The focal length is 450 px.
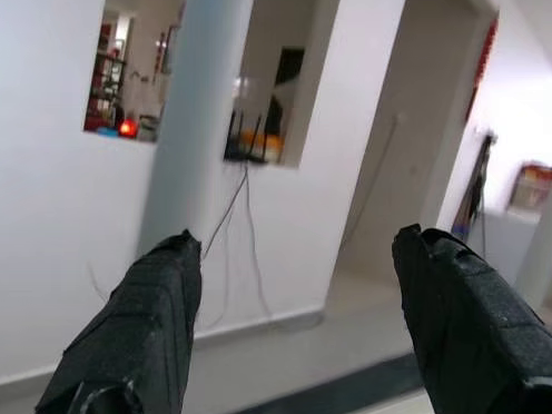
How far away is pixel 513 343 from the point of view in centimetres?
6.3

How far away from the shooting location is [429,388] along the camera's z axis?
0.272ft

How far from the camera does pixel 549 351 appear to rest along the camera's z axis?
6.3 centimetres

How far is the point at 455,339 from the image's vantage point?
0.073 metres

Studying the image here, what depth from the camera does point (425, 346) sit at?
8.3cm

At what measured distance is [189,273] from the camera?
0.092m

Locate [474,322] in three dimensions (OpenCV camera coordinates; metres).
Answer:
(0.029, 0.017, 0.069)

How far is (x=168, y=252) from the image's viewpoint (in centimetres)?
8.8

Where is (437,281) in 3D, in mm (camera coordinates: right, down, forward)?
(29, 13, 82)

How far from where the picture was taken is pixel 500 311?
0.068 meters

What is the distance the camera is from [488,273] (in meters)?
0.077
